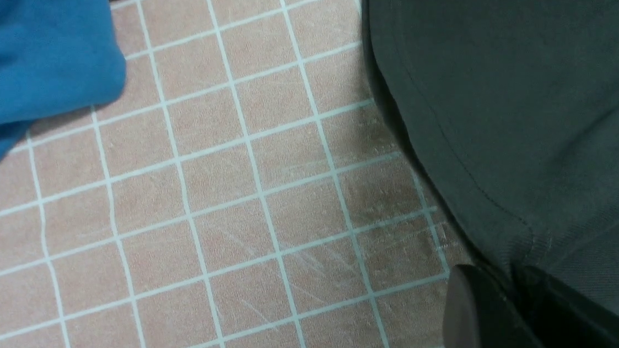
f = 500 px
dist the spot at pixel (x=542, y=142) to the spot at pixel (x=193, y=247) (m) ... 0.223
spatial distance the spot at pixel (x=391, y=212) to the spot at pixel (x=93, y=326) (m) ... 0.198
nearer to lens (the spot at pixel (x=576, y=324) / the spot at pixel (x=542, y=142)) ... spot at pixel (x=576, y=324)
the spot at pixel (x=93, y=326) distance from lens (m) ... 0.310
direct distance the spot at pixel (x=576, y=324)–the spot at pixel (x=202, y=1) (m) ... 0.314
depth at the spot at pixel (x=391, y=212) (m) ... 0.306
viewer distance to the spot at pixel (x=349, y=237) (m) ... 0.305
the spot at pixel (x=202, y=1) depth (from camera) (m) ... 0.342
